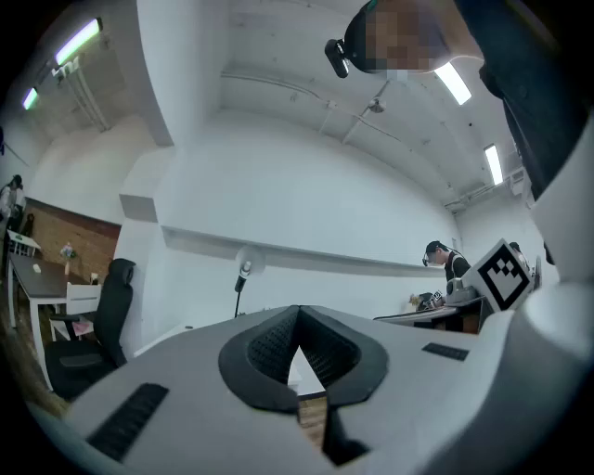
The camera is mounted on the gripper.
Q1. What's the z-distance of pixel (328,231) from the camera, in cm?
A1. 122.5 cm

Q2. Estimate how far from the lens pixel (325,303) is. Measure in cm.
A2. 118.1 cm

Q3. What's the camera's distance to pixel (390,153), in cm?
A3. 169.3 cm

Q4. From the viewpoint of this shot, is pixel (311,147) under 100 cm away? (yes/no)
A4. no

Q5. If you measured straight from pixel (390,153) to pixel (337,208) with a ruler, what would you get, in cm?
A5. 143.2 cm

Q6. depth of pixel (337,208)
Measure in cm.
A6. 133.0 cm

